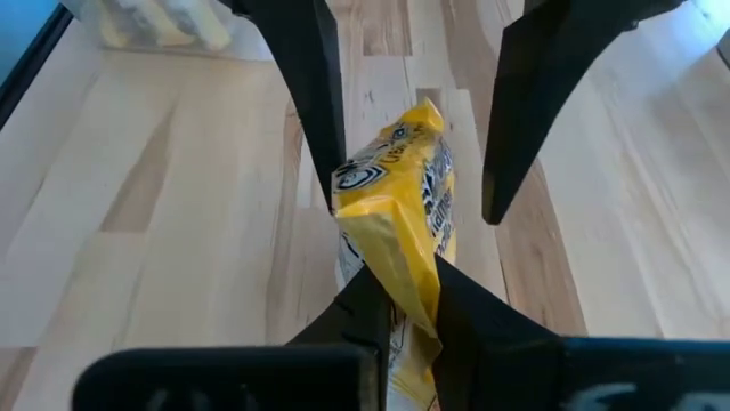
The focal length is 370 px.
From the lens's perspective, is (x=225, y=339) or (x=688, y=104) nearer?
(x=225, y=339)

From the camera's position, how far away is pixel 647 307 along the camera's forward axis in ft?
0.72

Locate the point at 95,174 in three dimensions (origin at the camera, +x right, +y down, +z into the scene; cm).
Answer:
(-19.4, -2.2, 25.8)

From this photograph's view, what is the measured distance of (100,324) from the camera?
209 mm

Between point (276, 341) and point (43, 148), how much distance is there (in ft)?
0.75

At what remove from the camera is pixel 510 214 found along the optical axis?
249mm

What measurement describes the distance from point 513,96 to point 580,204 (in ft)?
0.56

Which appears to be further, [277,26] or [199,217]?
[199,217]

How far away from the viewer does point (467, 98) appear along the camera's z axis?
0.990 feet

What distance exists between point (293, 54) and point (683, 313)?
260mm

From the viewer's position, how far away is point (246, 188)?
0.26 meters

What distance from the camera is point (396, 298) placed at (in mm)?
81

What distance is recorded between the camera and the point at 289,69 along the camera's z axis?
10.9cm

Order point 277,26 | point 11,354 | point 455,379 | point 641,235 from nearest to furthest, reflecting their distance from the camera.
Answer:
1. point 455,379
2. point 277,26
3. point 11,354
4. point 641,235

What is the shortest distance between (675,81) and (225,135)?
378 mm

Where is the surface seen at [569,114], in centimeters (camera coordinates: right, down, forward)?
(15.9, -7.3, 29.5)

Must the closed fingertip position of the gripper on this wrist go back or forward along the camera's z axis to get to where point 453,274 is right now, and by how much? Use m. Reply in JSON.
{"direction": "back", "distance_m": 0.020}

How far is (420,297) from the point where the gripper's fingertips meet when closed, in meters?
0.03

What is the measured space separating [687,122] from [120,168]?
433 millimetres

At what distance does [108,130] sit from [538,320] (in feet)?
1.07

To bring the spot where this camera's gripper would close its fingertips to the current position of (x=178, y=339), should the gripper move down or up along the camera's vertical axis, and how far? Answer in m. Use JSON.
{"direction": "down", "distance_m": 0.056}

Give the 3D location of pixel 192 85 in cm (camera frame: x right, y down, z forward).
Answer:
(-14.8, -9.9, 30.3)

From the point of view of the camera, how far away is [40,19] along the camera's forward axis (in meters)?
0.34

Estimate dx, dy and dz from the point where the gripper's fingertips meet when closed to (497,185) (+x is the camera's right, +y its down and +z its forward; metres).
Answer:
(0.031, -0.025, 0.012)

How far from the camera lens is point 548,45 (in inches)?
3.96

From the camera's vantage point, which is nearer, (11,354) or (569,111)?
(11,354)

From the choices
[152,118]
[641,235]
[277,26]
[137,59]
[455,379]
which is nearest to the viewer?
[455,379]
